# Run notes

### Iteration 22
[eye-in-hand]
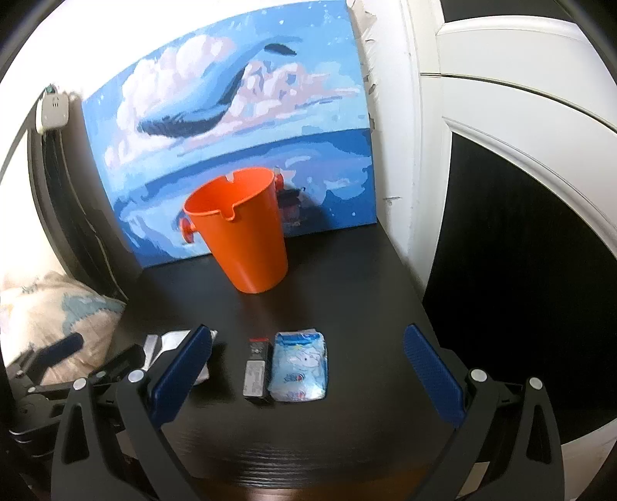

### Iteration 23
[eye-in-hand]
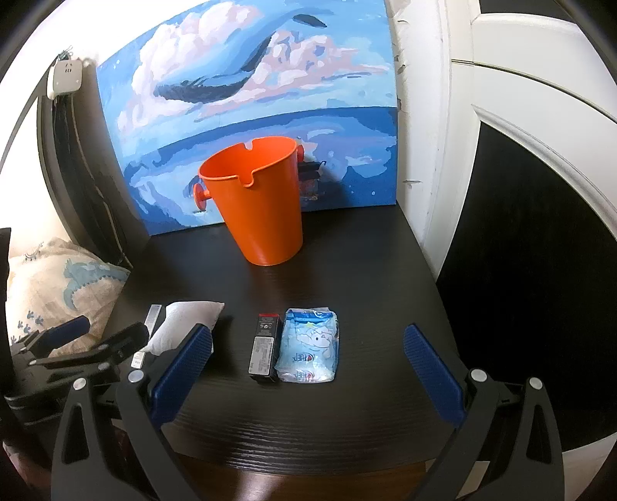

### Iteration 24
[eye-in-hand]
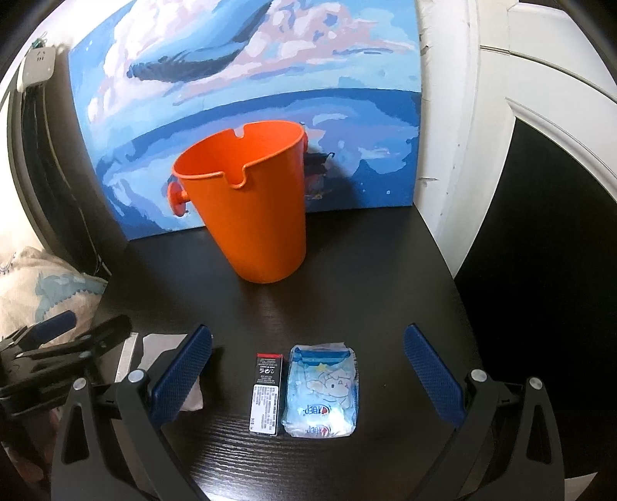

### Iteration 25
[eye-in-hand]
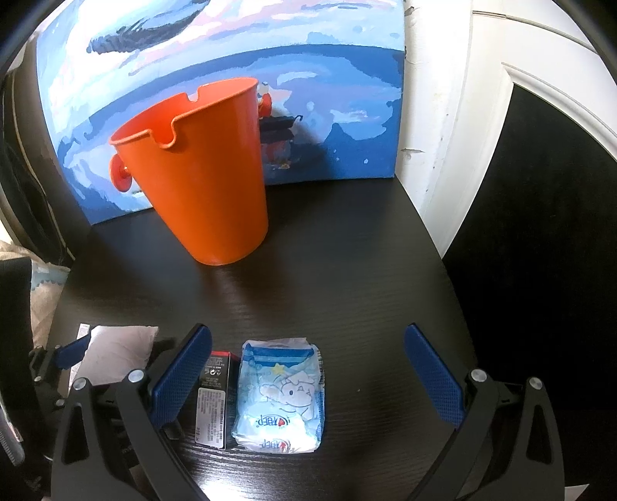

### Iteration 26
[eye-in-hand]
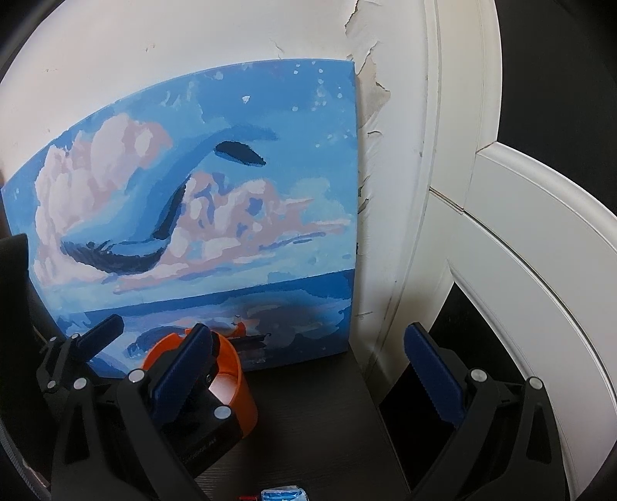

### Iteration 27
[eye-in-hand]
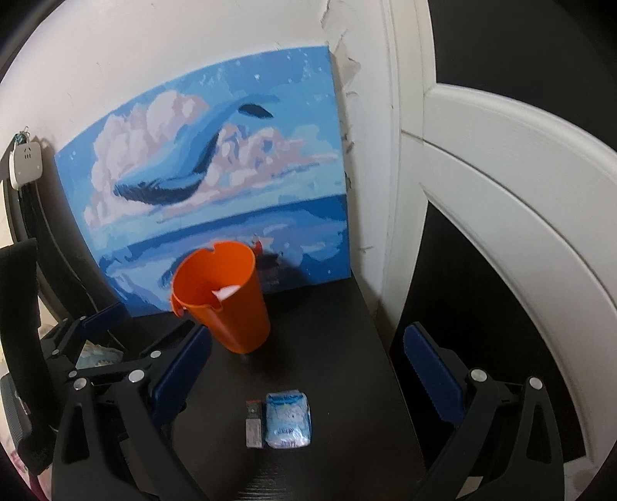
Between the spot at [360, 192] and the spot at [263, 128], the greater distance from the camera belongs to the spot at [360, 192].
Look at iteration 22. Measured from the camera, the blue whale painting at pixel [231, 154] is 12.5 inches away.
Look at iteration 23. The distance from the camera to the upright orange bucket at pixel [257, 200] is 9.3 inches.
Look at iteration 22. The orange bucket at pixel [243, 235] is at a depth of 10.1 inches.
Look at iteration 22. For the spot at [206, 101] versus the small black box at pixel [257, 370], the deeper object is the spot at [206, 101].
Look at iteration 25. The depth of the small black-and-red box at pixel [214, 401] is 4.9 inches.
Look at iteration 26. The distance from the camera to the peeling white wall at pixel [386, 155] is 9.4 inches.
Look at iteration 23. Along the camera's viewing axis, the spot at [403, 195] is 16.7 inches out.
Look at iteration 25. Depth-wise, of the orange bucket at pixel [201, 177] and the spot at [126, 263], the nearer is the orange bucket at pixel [201, 177].
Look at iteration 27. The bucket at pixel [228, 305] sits 10.1 inches from the camera.
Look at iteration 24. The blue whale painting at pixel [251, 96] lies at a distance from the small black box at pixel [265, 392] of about 11.6 inches.
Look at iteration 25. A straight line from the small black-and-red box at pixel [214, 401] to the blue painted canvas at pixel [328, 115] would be 10.8 inches long.
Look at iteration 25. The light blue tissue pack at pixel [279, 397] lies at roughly 5.2 inches from the camera.
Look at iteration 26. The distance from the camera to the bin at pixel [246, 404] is 8.6 inches.
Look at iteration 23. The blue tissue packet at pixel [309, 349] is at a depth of 8.6 inches.
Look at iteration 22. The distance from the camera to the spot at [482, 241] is 9.7 inches.
